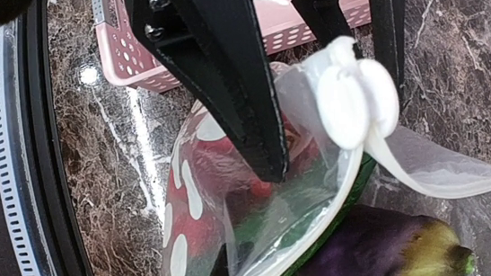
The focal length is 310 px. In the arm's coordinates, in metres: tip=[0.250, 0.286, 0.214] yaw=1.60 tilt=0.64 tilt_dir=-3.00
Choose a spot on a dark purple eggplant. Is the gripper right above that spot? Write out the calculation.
Dark purple eggplant: pixel (372, 260)
Spot straight below the gripper: (256, 191)
Offset right in the picture ≈ 0.063 m
Offset up in the picture ≈ -0.023 m
Picture right, in the arm's axes = (cos(yaw), sin(yaw)) = (cos(1.60), sin(1.60)) = (-0.029, 1.000)
Picture up, in the arm's axes = (-sin(yaw), cos(yaw)) = (-1.000, -0.029)
Move = offset right × picture right + offset up × picture up = 0.063 × (-0.029, 1.000) + (-0.023) × (-1.000, -0.029) = (0.021, 0.064) m
Target = tip + move = (0.250, 0.286) + (0.021, 0.064) = (0.271, 0.350) m
Distance to move = √(0.021² + 0.064²) = 0.067 m
Lined up (within 0.02 m)? 0.067 ≥ 0.02, so no
